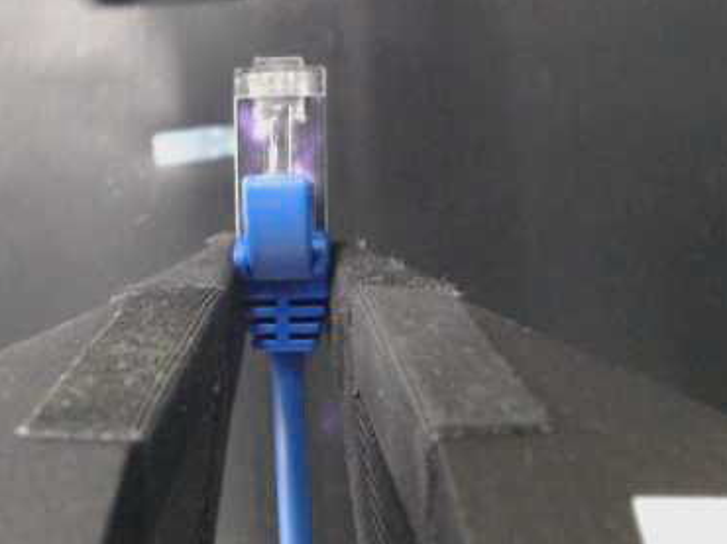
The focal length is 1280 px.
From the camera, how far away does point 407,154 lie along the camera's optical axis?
24.7 cm

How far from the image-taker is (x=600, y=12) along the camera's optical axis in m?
0.251

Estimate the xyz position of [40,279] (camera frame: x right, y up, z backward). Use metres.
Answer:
(-0.062, -0.002, -0.243)

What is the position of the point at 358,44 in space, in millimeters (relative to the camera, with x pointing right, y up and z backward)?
(-1, 45, -249)

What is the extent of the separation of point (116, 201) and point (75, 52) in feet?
0.104

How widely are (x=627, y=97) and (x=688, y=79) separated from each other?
0.012 m

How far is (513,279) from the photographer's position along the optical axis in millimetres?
244

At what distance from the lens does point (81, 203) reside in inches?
9.64

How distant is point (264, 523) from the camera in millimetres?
236

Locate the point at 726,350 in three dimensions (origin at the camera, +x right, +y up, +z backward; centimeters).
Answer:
(6.7, -1.4, -24.2)

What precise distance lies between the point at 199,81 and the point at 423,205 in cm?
5.0

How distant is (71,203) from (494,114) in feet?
0.274

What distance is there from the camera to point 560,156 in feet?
0.811

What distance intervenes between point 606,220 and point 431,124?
0.038 meters

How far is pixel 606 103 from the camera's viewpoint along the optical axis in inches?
9.79

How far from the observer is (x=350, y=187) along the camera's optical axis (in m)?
0.245

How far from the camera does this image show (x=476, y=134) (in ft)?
0.812

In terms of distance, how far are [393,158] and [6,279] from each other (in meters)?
0.078
